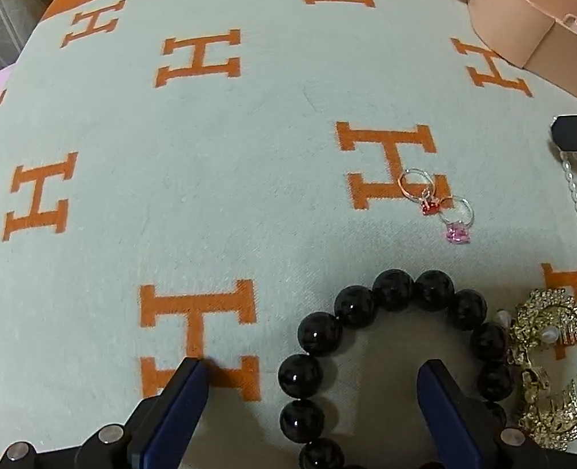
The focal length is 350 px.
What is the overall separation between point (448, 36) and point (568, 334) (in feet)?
0.608

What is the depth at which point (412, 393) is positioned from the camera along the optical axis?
0.370 ft

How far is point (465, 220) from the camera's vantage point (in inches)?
5.37

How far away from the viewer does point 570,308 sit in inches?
4.67

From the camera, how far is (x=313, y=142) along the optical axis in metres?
0.149

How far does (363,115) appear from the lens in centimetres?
15.5

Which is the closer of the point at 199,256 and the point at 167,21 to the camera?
the point at 199,256

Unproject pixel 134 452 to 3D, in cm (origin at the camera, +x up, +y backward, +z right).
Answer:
(-4.8, -6.3, -3.6)

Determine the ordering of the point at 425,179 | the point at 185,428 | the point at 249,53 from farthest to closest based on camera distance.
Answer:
1. the point at 249,53
2. the point at 425,179
3. the point at 185,428

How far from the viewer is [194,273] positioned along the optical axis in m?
0.129

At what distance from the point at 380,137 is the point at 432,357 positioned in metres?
0.096

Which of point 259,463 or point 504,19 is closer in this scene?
point 259,463

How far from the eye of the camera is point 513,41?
0.163 meters

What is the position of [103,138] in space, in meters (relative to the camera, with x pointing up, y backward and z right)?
(0.050, -0.154, -0.092)

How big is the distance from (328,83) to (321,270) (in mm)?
95

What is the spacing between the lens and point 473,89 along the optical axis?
16.5 cm

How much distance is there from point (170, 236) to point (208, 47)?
0.368ft

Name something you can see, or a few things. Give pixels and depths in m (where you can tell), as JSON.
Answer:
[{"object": "black bead bracelet", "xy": [340, 344]}, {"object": "gold brooch", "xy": [550, 373], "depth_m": 0.112}]
